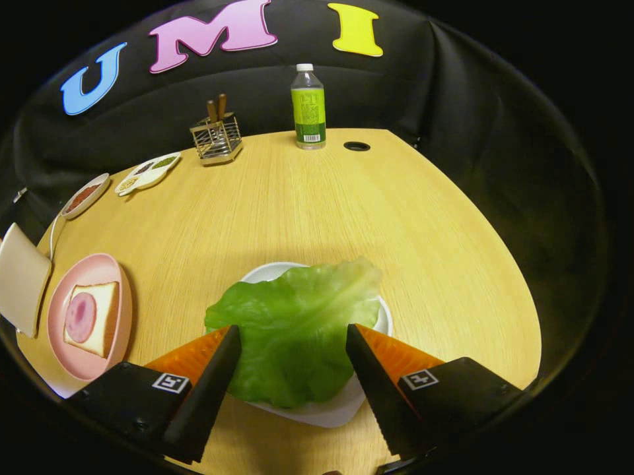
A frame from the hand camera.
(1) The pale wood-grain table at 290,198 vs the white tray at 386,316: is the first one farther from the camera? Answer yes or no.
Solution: yes
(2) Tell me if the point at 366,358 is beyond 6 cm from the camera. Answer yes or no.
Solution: yes
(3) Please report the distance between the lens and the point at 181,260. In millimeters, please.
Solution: Around 224 mm.
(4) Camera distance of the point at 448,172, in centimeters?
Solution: It's 66.4 cm away.
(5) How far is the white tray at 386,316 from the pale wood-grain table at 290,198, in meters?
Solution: Looks like 0.213 m.
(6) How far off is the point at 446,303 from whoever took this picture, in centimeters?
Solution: 18.0 cm from the camera.
